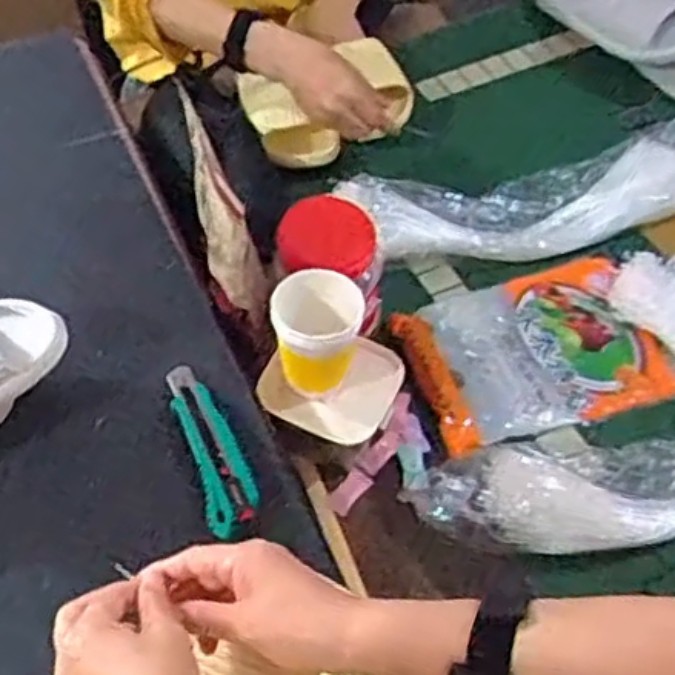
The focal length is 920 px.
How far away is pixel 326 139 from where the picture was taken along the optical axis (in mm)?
1036

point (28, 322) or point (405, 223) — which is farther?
point (405, 223)

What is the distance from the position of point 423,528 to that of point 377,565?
49 mm

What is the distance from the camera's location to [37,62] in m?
0.956

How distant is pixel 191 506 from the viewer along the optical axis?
2.182 feet

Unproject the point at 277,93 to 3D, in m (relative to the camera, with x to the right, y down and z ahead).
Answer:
(-0.067, -0.269, 1.023)

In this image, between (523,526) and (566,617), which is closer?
(566,617)

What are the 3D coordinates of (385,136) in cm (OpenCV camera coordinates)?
(5.2, -22.3, 103.3)

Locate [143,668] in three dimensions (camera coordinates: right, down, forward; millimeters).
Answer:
(-95, 163, 447)

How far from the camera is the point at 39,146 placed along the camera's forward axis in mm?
930

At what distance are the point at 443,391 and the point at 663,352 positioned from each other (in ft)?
0.684

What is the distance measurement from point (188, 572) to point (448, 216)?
551 mm

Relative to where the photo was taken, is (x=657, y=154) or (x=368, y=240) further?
(x=657, y=154)

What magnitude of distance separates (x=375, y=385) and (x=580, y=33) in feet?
1.940

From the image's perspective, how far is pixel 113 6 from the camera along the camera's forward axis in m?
1.040

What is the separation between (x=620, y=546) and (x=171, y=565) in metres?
0.389

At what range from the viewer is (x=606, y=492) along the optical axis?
77.2 cm

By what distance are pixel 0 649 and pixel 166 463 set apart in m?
0.172

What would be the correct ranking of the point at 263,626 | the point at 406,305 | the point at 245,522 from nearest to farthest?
1. the point at 263,626
2. the point at 245,522
3. the point at 406,305

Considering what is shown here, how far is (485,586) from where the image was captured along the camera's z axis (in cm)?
75.2

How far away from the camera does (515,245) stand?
3.182 feet

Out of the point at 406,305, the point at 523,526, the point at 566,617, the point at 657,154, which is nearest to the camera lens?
the point at 566,617

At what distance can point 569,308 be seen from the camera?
91.7cm
